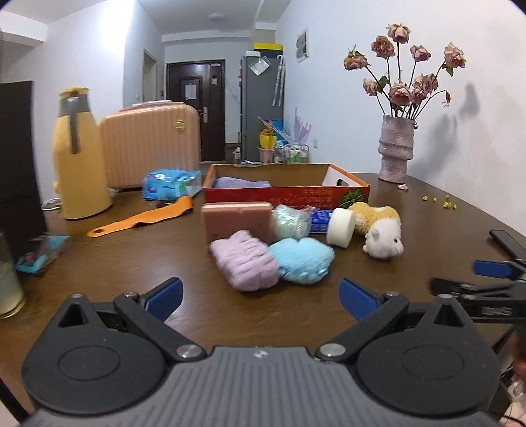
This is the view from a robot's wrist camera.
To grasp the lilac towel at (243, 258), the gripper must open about 6.0 centimetres.
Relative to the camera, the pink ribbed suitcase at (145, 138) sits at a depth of 59.7 centimetres.
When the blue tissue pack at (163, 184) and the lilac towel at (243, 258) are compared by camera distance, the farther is the blue tissue pack.
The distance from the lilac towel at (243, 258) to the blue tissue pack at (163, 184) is 37.4 centimetres.
